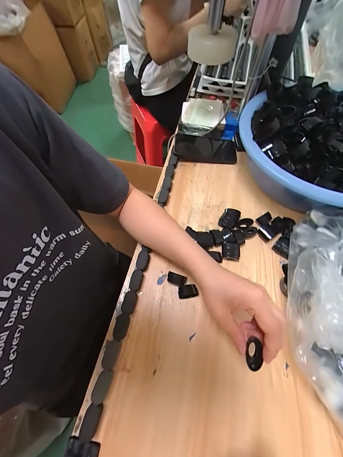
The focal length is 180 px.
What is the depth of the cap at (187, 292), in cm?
32.2
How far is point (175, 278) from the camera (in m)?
0.32
